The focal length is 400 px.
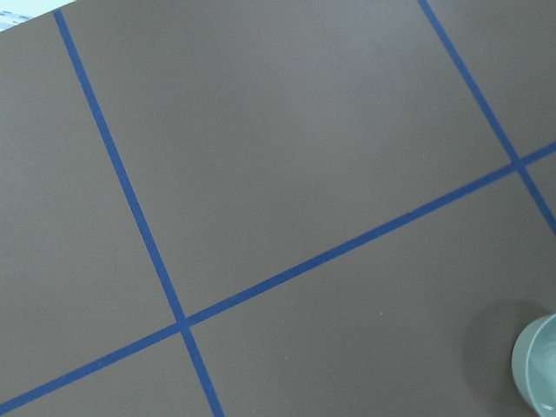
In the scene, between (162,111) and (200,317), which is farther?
(162,111)

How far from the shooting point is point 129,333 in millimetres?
420

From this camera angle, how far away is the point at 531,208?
0.450 m

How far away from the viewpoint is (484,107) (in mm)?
472

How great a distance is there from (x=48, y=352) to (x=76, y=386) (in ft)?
0.150

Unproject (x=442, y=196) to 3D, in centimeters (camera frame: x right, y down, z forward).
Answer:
(18.4, -1.5, 45.1)

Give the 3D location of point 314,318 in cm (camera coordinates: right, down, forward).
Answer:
(3.8, 11.4, 42.5)

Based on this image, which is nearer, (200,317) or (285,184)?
(200,317)

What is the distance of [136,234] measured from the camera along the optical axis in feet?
1.440

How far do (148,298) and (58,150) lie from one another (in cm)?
19.8

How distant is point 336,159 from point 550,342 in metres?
0.295

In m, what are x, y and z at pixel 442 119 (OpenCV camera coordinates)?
(0.191, -0.106, 0.468)

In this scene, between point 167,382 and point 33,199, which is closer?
point 167,382

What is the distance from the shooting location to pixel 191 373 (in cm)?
41.3

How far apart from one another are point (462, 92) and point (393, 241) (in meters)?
0.199

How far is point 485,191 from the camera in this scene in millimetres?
453

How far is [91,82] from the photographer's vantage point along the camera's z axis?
1.546 ft

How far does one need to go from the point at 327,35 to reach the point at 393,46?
3.17 inches

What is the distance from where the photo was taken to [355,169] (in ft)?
1.495

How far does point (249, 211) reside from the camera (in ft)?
1.461

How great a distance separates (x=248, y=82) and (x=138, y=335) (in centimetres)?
30.6
